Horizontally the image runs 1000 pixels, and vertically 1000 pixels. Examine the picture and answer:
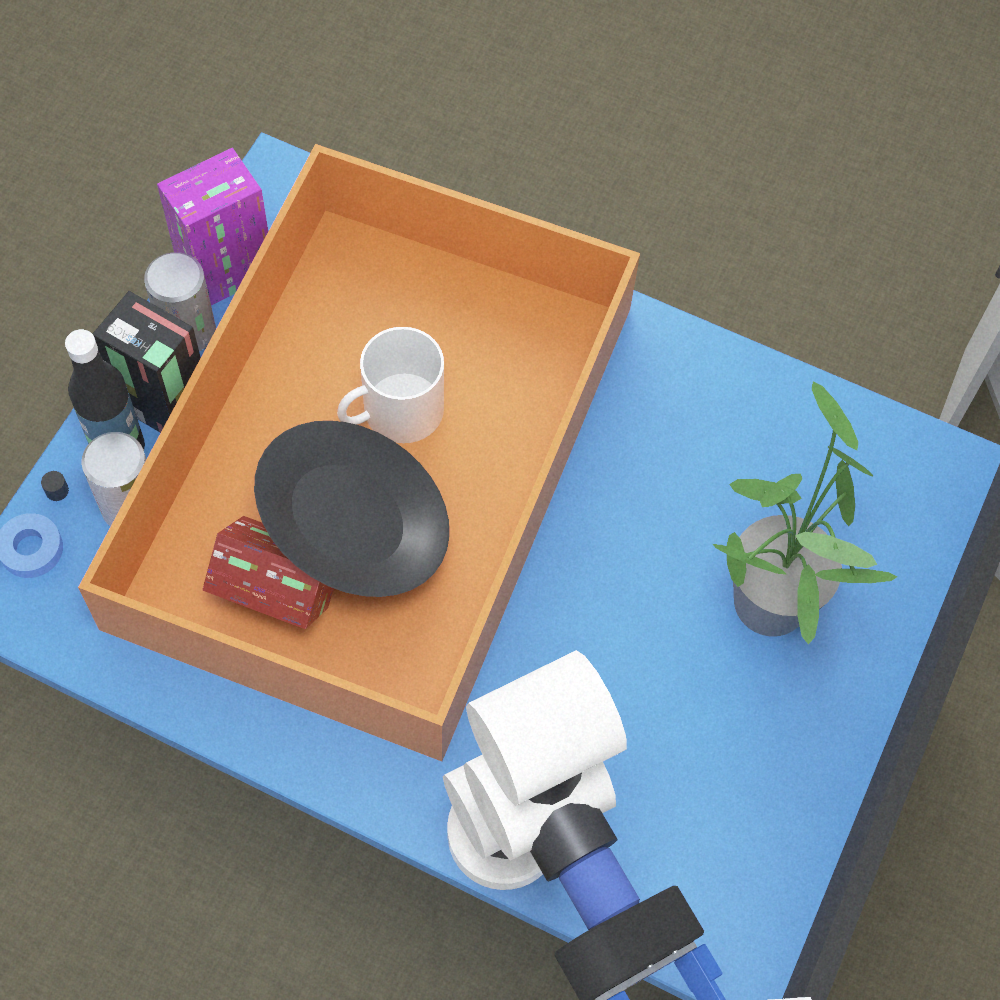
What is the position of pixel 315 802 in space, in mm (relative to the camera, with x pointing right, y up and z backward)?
(-192, -314, -1819)

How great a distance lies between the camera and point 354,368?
2.04 metres

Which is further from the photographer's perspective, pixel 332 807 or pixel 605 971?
pixel 332 807

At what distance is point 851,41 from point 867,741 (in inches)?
64.21

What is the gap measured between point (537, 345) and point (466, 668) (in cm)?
46.6

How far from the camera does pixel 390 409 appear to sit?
1.93m

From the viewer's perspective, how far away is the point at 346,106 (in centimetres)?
298.8

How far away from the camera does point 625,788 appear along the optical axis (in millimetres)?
1835

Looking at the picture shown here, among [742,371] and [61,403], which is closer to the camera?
[742,371]

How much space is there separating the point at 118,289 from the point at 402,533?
1.11 metres

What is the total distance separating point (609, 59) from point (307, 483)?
1437mm

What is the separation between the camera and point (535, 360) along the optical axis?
205.1cm

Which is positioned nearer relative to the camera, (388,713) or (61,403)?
(388,713)

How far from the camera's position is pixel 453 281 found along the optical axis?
6.873 feet

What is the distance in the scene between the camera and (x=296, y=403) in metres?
2.02

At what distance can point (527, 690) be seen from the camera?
1.35 meters

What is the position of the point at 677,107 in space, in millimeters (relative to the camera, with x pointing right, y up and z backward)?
(305, 674, -3007)
